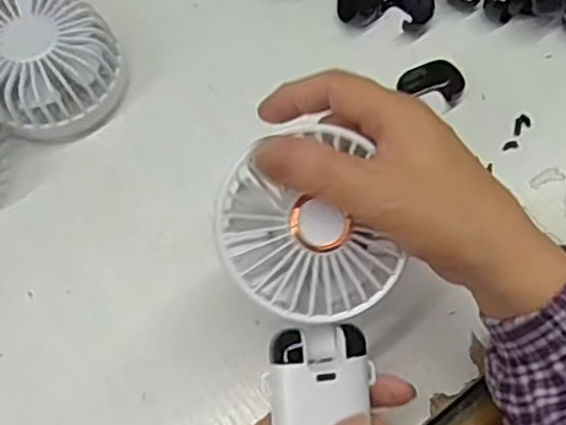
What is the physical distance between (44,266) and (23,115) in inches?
3.49

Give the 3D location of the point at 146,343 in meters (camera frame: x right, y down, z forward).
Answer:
(-0.076, 0.075, 0.403)

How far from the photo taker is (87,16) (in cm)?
44.0

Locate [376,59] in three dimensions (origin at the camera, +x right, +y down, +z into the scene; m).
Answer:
(0.064, -0.102, 0.458)

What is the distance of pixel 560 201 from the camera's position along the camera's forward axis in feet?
1.362

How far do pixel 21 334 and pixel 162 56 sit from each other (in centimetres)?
19.5

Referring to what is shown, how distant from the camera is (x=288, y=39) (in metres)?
0.472

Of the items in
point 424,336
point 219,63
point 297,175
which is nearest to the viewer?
point 297,175

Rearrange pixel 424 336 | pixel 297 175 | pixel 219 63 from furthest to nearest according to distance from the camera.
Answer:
pixel 219 63, pixel 424 336, pixel 297 175

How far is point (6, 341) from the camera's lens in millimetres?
413

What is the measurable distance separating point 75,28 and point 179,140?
0.087 metres

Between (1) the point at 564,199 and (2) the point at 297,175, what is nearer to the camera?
(2) the point at 297,175

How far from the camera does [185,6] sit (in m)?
0.485

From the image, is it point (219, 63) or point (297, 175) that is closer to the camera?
point (297, 175)

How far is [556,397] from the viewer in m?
0.292

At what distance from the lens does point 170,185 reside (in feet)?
1.429

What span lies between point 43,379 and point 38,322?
0.105 feet

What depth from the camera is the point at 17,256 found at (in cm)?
42.9

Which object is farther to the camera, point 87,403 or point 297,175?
point 87,403

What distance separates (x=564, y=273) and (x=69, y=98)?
0.977ft

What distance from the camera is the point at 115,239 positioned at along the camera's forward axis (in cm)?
42.7

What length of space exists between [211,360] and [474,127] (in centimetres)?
22.0

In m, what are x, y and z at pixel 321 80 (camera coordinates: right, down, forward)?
(0.019, -0.062, 0.326)
